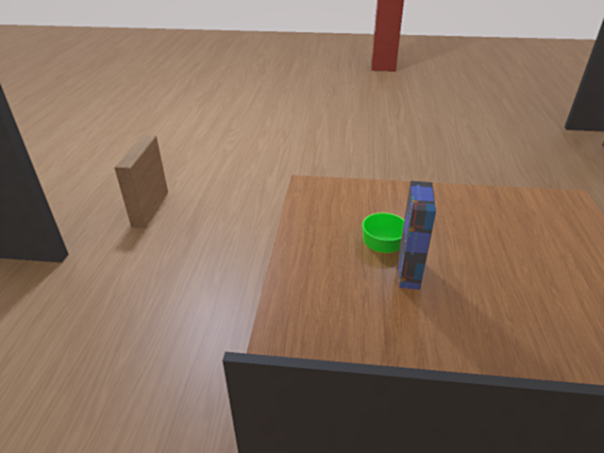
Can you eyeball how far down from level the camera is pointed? 37°
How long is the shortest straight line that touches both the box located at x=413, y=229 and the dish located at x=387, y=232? 1.3 cm
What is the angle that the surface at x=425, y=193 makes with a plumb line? 90°
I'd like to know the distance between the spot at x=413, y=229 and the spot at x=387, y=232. 28.1 cm
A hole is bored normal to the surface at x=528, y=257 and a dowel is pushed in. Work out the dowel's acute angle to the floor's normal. 0°
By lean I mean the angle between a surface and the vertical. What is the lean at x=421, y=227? 0°
